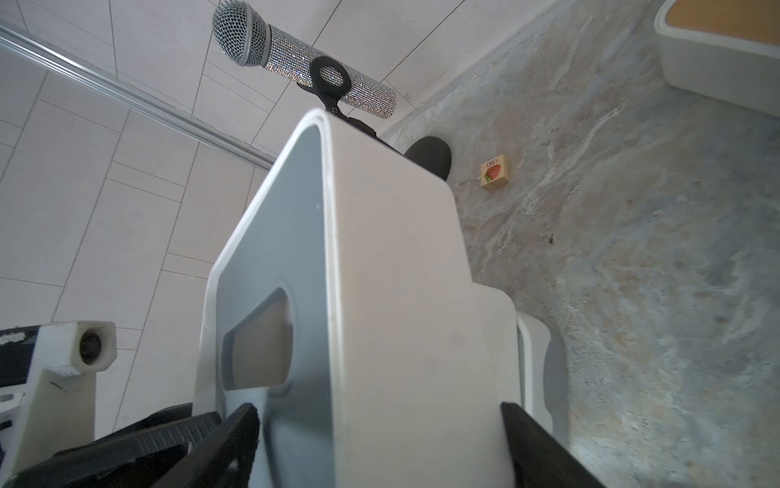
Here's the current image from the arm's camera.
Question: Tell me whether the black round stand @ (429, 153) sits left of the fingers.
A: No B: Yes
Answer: A

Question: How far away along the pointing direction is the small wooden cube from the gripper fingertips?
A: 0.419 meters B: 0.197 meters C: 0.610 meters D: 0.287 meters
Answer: D

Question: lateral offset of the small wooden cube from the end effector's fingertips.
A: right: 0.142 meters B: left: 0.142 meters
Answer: A

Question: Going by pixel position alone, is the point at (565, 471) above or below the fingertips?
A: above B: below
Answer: B

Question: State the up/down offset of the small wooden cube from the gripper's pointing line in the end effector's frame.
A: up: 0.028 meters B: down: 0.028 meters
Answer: A

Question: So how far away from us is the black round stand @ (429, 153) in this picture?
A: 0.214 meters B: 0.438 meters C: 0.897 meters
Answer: B

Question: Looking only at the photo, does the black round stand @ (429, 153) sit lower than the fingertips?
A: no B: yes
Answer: A

